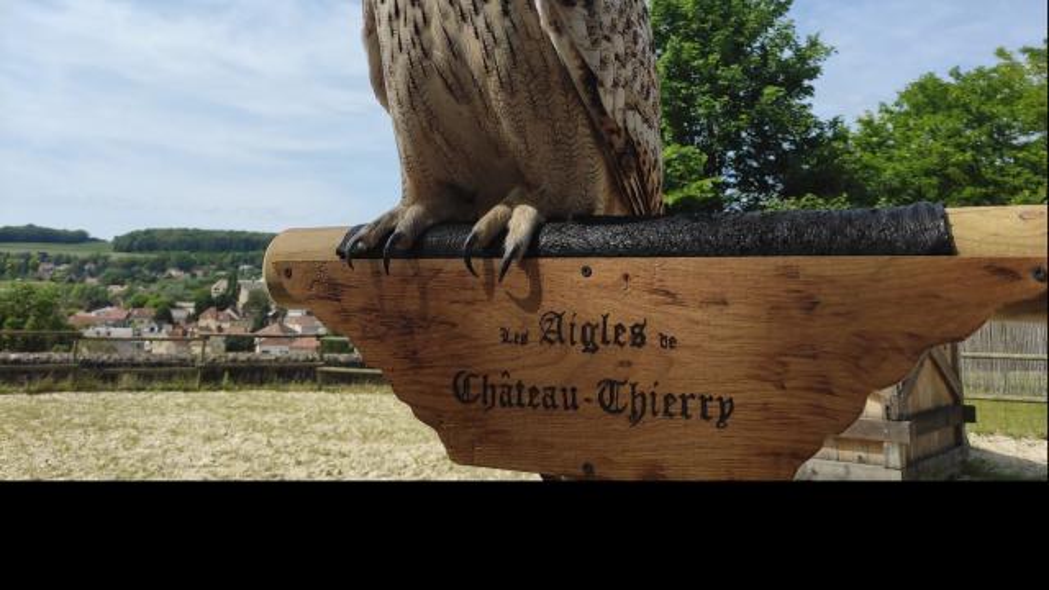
Kindly provide the distance between the wooden plank at (685,328) and the black leather perch wrap at (723,233).
=> 3.9 in.
Kindly provide the distance between the spot at (607,133) and the spot at (731,292).
=> 12.1 in.
Kindly provide the distance between the spot at (976,285) and the spot at (672,356).
=> 10.3 in.
Quick one: depth of the black leather perch wrap at (723,233)?
=> 30.2 in.
What's the distance from my viewpoint to the wooden plank at (685,328)?
=> 29.7 in.
